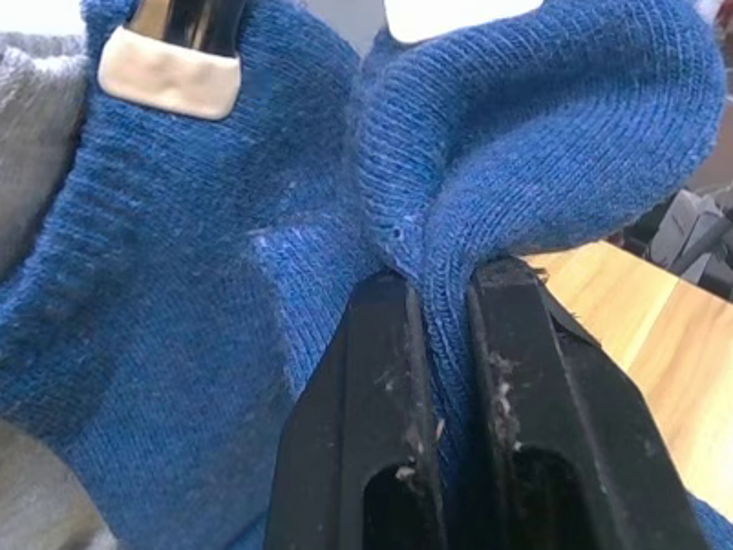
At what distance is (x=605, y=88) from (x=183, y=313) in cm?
7.8

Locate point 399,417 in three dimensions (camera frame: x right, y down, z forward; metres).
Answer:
(0.003, 0.013, 0.066)

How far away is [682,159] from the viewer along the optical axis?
94 millimetres

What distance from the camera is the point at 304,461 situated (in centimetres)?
6.7

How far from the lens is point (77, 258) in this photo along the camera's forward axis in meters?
0.114

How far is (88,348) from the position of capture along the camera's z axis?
0.122 m

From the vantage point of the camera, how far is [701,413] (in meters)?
0.403

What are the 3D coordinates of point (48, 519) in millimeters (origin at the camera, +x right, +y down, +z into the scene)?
(-65, 50, 152)

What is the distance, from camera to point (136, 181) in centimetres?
11.4

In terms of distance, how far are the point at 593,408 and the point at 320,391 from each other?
2.7 centimetres

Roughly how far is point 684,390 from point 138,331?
37.2 centimetres

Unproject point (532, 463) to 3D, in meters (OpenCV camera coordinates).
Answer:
(0.014, 0.016, 0.062)

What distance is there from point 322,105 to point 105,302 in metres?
0.049

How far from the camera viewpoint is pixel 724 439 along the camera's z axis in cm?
38.9

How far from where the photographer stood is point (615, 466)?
0.205 ft

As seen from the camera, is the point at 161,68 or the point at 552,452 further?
the point at 161,68

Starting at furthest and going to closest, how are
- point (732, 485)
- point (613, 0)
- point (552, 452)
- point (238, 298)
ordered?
1. point (732, 485)
2. point (238, 298)
3. point (613, 0)
4. point (552, 452)

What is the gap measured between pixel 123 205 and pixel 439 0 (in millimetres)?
58

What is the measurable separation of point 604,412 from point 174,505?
97mm

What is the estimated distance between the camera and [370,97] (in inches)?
3.83

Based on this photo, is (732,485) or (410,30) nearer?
(410,30)

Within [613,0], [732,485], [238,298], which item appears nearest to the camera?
[613,0]

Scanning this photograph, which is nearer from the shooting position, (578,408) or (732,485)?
(578,408)
